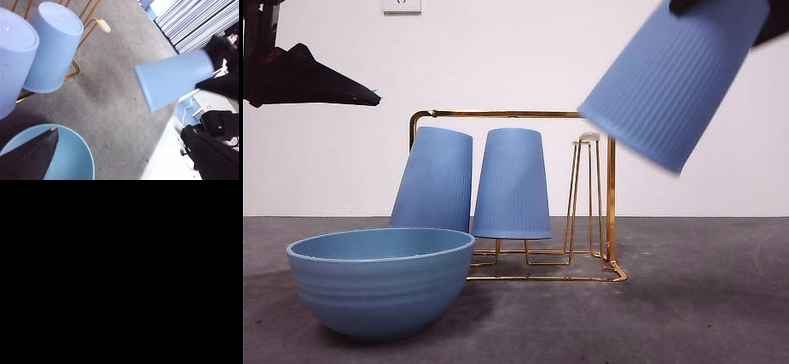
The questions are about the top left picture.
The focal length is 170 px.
Measured against the claw, the bowl at 71,150 lies left.
Relative to where the jaws point in the wrist view, the bowl at 71,150 is 104 millimetres down.
Projected onto the approach axis, the distance from the fingertips to the bowl at 71,150 comes to 104 millimetres.
